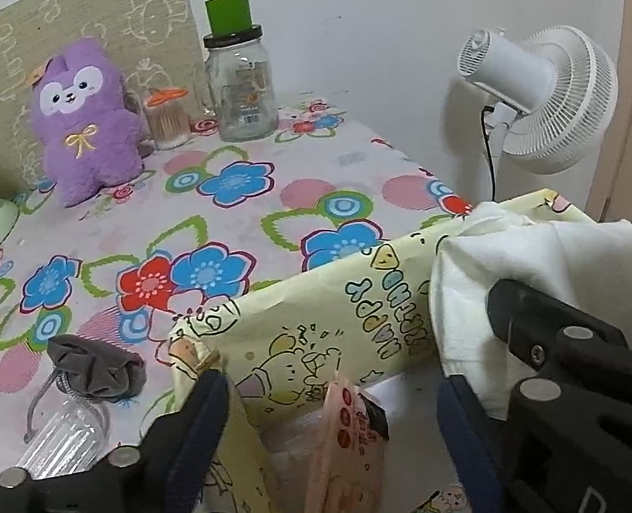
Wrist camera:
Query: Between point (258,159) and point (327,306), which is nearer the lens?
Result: point (327,306)
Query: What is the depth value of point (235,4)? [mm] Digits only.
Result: 405
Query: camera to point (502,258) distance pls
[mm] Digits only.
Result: 113
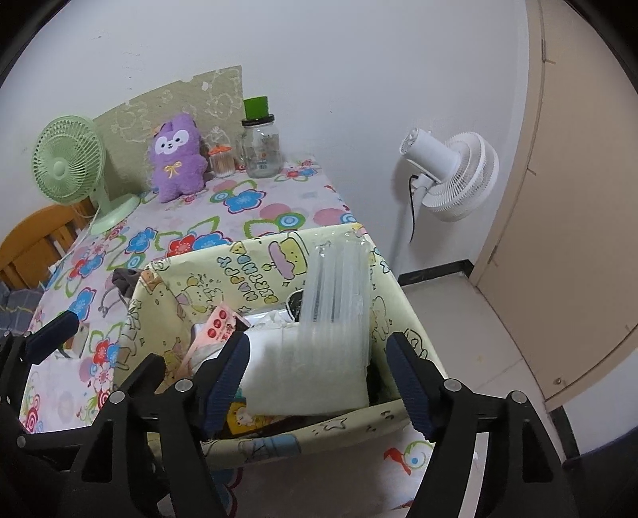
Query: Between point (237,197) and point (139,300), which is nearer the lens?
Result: point (139,300)
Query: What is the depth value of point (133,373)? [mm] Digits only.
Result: 87
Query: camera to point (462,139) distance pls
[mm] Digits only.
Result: 536
